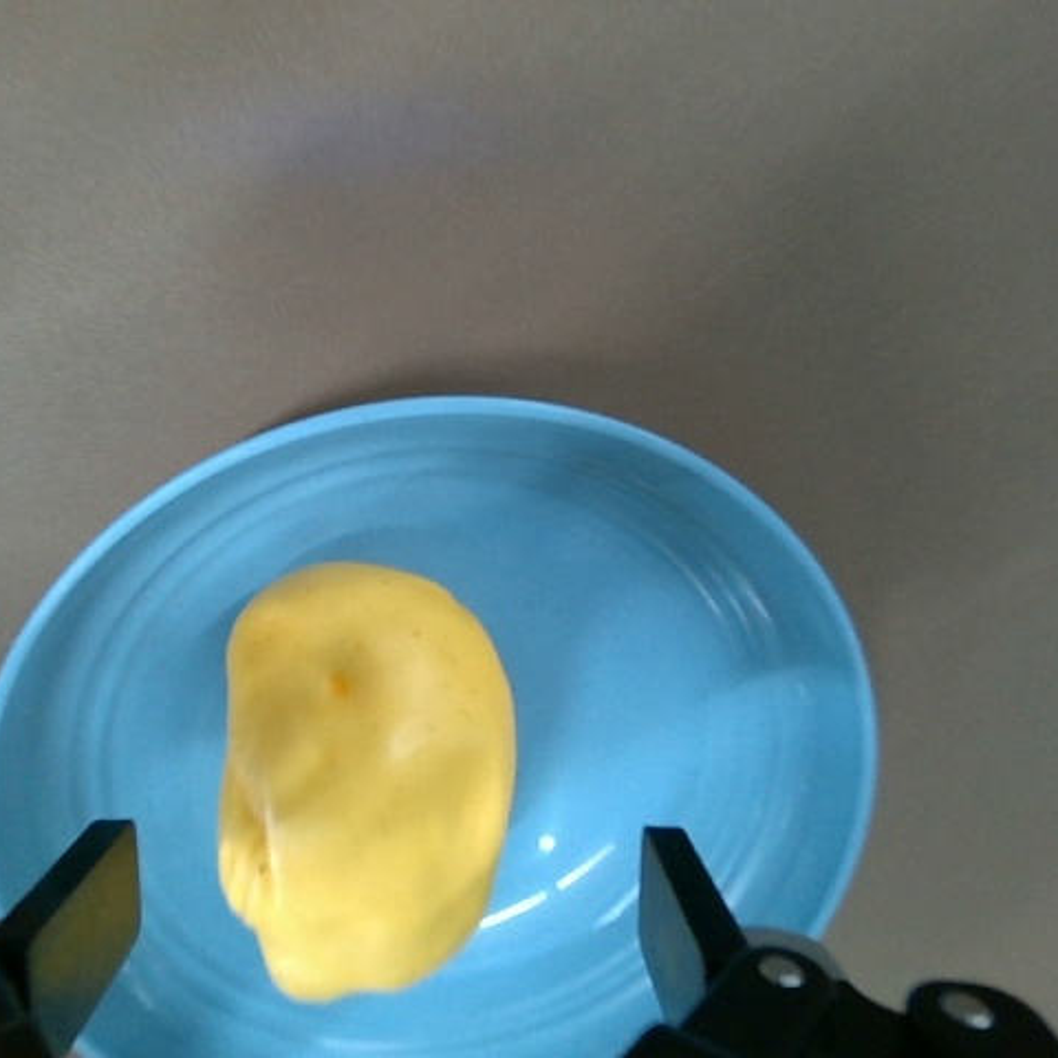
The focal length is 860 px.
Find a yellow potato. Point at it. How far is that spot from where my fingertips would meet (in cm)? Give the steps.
Where the fingertips would meet: at (396, 843), depth ≈ 16.4 cm
Yellow potato: at (371, 726), depth ≈ 16.1 cm
Forward = object depth - fingertip depth = 16.1 - 16.4 = -0.3 cm
Right of the fingertips ≈ -0.5 cm
Down from the fingertips ≈ -2.3 cm
Total distance = sqrt(forward^2 + right^2 + down^2) = sqrt((-0.3)^2 + (-0.5)^2 + (-2.3)^2) = 2.4 cm
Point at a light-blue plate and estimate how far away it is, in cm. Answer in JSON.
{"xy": [675, 638], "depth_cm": 20.4}
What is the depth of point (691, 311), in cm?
18.9
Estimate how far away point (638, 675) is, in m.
0.208
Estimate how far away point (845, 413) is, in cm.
20.0
